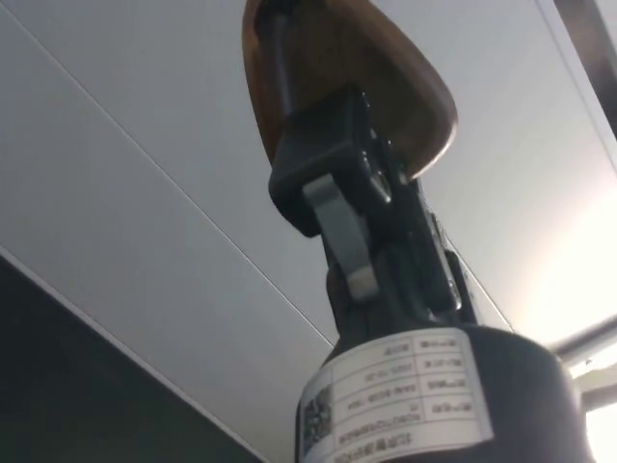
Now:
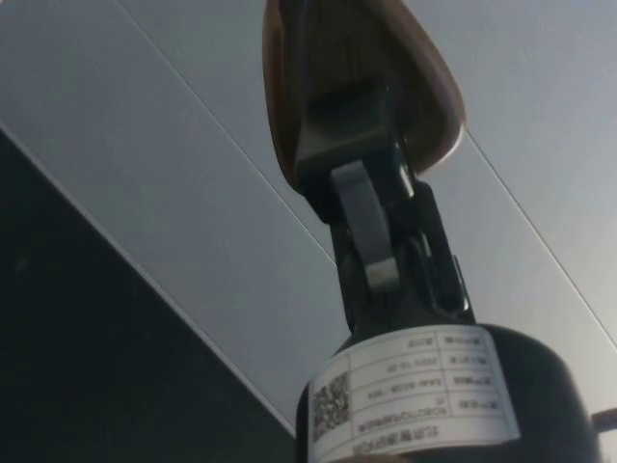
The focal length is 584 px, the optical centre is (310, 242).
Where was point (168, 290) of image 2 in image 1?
[39, 274]
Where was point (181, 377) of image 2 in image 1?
[65, 363]
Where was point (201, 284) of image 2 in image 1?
[77, 264]
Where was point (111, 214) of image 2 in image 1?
out of view
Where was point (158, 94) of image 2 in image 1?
[9, 59]
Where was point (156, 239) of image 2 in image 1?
[21, 220]
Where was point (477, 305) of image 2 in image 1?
hidden
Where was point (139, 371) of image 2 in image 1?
[16, 363]
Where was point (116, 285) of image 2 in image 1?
out of view
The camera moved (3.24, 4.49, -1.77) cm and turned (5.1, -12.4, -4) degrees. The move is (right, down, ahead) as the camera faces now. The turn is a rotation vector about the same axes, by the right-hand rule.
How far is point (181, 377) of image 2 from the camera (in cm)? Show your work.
Match in image 1: (65, 363)
Lens distortion: small
With the camera's turn undone = (65, 363) rotated by (-5.1, 12.4, 4) degrees = (191, 396)
Parallax in y = 396 - 377 = 19 px
Pixels from centre = 396 - 242 = 154 px
Depth = (focal length * move down - pixels from centre * move ahead) / parallax = (584 * 4.49 - 154 * (-1.77)) / 19 = (2622.16 - (-272.58)) / 19 = 2894.74 / 19 = 152.4 cm
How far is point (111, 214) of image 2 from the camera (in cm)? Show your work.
Match in image 1: out of view, so can't triangulate
Estimated depth ≈ 140.2 cm
